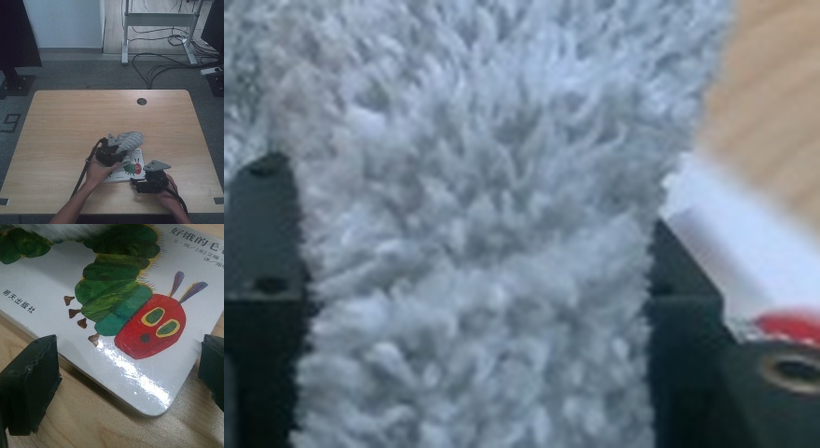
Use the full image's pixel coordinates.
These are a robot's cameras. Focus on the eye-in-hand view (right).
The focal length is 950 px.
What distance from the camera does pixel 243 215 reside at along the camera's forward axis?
3.63 inches

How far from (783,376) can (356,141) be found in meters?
0.040

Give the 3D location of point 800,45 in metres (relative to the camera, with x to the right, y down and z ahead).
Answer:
(0.062, -0.040, 0.228)

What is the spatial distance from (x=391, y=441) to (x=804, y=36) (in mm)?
184

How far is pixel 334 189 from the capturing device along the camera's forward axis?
82 millimetres

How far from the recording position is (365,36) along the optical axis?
84 mm

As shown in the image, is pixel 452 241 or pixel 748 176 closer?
pixel 452 241

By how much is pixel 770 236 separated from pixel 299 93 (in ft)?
0.381

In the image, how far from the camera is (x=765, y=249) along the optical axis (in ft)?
0.595

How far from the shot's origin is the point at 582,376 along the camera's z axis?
76 millimetres

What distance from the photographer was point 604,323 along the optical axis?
78 millimetres

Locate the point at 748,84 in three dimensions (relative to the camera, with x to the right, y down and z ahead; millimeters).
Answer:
(48, -30, 218)

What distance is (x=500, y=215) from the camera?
0.078 m

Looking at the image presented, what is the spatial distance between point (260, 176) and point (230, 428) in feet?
0.137

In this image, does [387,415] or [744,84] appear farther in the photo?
[744,84]

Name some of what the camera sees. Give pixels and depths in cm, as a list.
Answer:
- fluffy grey terry sock [487, 158]: 7.9 cm

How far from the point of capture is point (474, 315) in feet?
0.246
